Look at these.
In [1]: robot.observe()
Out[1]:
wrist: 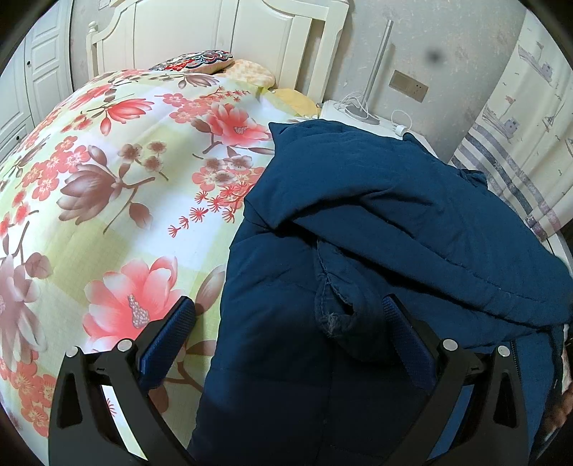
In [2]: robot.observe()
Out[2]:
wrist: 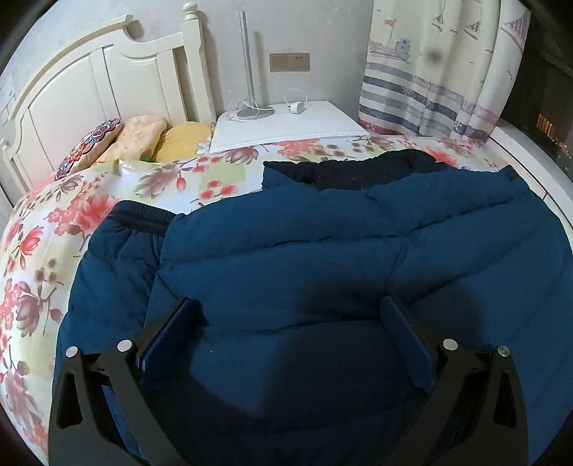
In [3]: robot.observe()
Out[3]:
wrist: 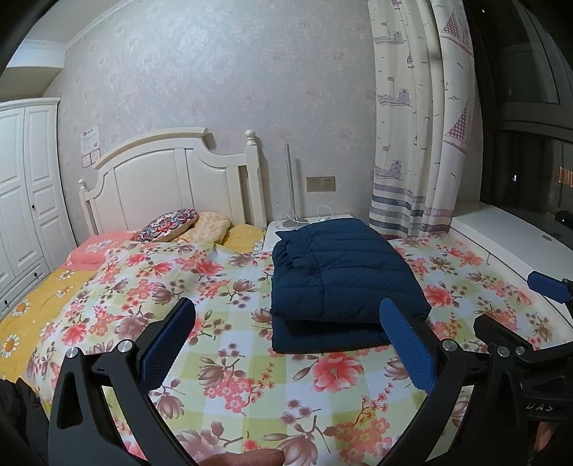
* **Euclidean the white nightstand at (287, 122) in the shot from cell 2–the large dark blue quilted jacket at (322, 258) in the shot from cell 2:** 738 mm
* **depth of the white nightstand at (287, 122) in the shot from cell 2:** 716 mm
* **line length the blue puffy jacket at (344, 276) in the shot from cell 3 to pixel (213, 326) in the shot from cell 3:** 268 mm
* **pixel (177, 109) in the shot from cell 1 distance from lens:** 185 mm
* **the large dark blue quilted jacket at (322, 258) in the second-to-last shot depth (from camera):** 111 mm
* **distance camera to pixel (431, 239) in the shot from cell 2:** 115 mm
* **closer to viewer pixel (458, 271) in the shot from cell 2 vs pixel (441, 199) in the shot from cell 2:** pixel (458, 271) in the shot from cell 2
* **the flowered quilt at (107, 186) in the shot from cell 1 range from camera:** 118 mm
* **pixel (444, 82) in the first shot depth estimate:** 620 mm
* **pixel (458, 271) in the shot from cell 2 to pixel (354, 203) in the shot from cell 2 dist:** 79 mm
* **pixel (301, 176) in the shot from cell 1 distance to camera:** 127 mm
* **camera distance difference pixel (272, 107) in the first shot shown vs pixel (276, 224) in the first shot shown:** 159 mm
